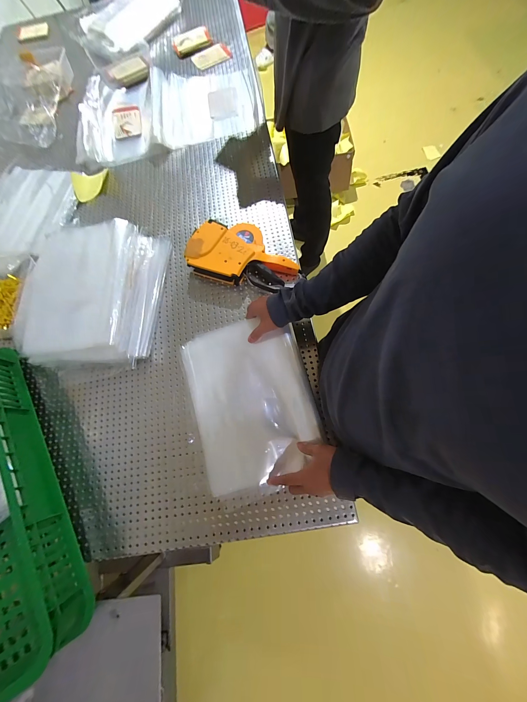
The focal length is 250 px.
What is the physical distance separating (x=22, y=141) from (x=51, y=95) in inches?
7.10

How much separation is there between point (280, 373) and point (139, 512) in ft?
1.25

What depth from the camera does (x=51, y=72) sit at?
84.3cm

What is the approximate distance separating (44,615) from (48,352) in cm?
43.1

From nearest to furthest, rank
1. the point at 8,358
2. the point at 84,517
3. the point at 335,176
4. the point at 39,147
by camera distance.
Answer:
the point at 84,517 < the point at 8,358 < the point at 39,147 < the point at 335,176

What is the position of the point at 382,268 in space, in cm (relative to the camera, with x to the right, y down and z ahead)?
(18.0, -12.5, 37.4)

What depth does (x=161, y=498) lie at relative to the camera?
0.48 meters

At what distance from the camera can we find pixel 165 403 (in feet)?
1.75

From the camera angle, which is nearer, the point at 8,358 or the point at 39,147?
the point at 8,358

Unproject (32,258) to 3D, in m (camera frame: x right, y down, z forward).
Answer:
(-0.556, -0.223, 0.595)

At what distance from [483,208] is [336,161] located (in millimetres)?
1670

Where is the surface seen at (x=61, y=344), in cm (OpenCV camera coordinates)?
(-40.7, -1.3, 50.0)

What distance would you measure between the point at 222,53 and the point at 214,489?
134.3cm

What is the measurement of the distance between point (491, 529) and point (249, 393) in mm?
388

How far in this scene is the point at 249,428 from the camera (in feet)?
1.62

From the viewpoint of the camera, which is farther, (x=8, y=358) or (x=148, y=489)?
(x=8, y=358)

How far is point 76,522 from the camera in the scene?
476mm

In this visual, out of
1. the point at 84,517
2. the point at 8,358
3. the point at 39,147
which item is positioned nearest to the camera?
the point at 84,517

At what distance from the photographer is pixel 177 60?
31.62 inches

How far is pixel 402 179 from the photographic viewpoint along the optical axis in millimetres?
1638

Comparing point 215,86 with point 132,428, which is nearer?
point 132,428

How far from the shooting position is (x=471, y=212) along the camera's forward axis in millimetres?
186

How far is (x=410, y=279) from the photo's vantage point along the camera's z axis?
0.22m
